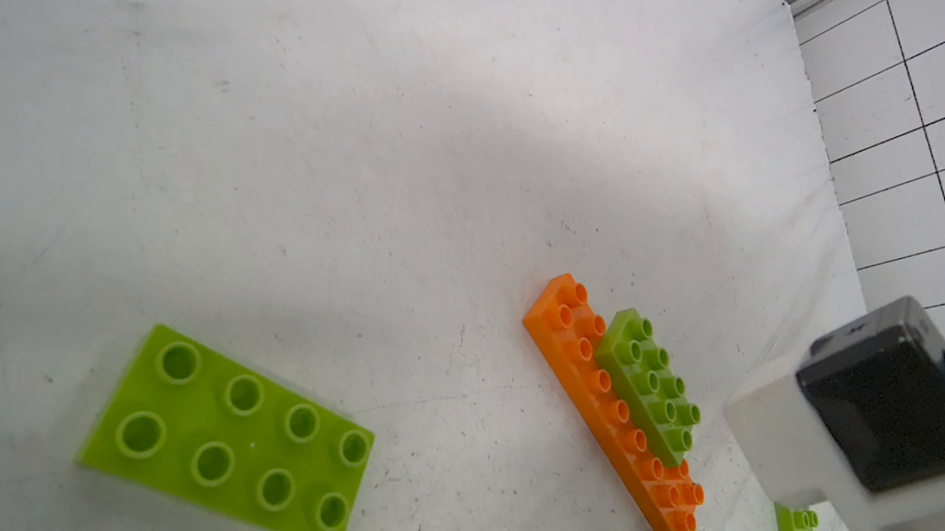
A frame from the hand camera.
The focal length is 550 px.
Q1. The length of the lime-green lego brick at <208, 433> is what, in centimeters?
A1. close to 6.3 cm

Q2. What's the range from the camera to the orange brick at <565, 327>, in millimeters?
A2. The depth is 225 mm.

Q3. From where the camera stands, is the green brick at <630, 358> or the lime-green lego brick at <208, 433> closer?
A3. Closer: the lime-green lego brick

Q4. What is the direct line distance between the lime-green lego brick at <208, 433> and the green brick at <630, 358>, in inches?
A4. Roughly 6.7 in in a straight line.

